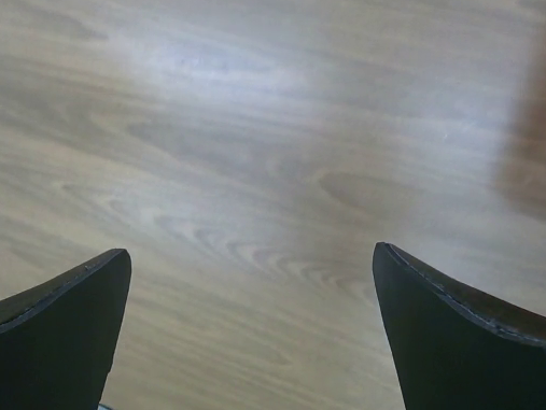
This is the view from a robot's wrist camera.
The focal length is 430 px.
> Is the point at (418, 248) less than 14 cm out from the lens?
no
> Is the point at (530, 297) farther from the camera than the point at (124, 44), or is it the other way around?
That's the point at (124, 44).
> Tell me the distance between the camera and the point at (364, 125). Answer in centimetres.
29.4 cm.
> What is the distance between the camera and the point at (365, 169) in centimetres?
It's 29.8 cm away.
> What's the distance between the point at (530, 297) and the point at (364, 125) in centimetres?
About 15.9 cm, straight-line.
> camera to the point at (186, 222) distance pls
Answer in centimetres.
Looks like 33.8 cm.
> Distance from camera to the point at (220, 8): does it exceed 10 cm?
yes
